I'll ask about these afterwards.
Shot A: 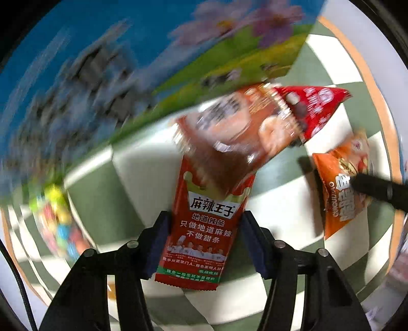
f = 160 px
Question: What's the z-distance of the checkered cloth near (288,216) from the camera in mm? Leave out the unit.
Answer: 120

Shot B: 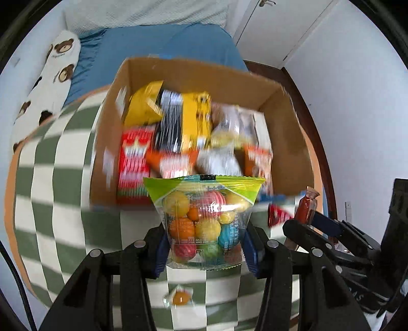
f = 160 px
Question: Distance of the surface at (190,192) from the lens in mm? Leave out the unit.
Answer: 90

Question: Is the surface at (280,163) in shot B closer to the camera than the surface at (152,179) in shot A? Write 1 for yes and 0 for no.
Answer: 0

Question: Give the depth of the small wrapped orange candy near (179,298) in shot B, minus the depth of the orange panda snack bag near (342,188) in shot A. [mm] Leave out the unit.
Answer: 131

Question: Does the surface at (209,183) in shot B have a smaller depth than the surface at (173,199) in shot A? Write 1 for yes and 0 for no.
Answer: 1

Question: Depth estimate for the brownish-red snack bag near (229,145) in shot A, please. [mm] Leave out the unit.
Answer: 98

